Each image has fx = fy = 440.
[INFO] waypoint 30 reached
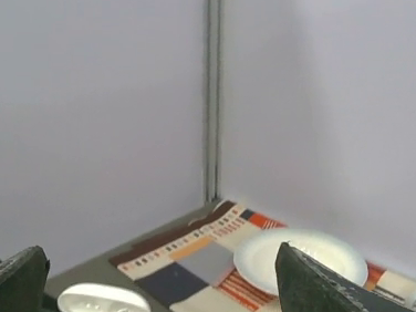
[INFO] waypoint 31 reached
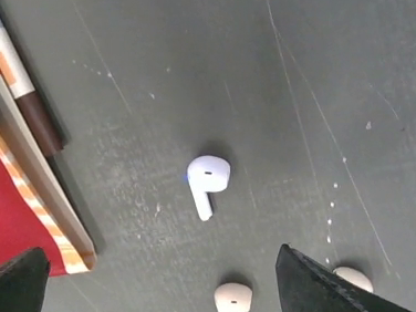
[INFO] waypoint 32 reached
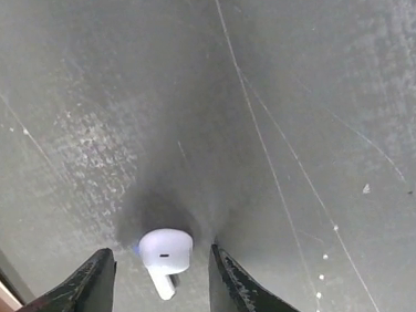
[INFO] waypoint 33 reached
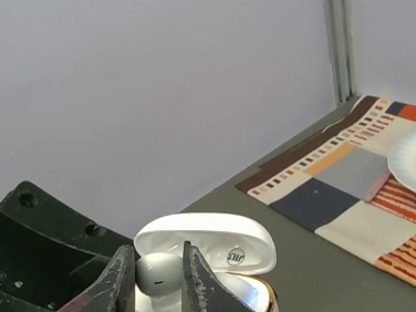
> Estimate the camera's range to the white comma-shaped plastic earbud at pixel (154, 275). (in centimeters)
roughly 13.9 cm
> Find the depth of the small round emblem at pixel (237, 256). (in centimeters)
roughly 15.1 cm
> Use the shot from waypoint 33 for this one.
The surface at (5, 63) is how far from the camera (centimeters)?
roughly 53.8 cm
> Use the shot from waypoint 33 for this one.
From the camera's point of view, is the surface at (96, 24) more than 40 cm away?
yes
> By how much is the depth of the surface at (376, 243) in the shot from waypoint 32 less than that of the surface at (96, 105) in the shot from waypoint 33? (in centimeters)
48.1 cm
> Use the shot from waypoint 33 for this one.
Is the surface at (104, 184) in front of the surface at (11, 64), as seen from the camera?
no
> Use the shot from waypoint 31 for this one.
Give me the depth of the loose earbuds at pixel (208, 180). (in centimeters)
roughly 18.3 cm
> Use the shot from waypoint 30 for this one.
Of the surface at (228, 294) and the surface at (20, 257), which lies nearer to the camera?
the surface at (20, 257)
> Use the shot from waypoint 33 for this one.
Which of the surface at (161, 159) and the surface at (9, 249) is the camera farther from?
the surface at (161, 159)
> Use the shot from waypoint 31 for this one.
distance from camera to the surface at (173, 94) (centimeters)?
roughly 18.5 cm
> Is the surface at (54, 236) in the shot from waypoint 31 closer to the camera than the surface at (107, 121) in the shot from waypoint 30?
yes
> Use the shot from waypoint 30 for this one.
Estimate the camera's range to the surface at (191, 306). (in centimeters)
roughly 65.1 cm
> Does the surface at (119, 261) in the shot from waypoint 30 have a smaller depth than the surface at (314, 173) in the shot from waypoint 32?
no
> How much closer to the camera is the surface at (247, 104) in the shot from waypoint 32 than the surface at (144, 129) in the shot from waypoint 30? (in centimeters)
72.9 cm
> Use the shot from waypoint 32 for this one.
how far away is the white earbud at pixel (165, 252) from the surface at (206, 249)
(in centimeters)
roughly 1.7 cm
